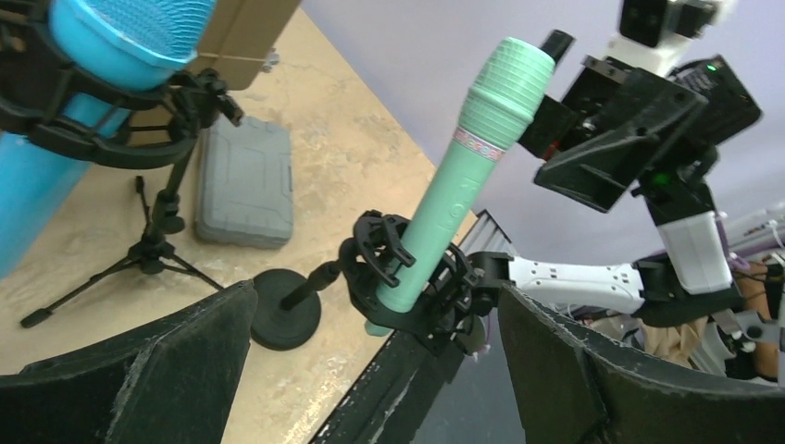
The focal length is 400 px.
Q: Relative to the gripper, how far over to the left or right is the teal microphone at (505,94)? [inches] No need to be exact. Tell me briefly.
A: Just about 3 in right.
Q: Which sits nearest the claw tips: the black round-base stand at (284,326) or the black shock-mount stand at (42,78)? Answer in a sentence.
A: The black shock-mount stand, it's closer.
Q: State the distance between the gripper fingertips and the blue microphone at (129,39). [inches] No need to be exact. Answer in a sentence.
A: That's about 5 in.
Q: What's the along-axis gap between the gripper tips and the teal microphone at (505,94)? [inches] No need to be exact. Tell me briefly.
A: 5 in.
